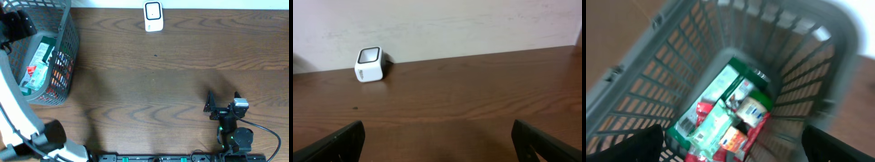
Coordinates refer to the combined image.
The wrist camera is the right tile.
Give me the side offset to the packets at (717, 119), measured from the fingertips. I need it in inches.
Around 1.4 inches left.
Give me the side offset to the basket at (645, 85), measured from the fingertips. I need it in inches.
Around 6.2 inches left.
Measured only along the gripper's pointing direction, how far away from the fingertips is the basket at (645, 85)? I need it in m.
0.165 metres from the fingertips.
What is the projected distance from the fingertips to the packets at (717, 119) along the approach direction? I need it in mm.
Roughly 222 millimetres.
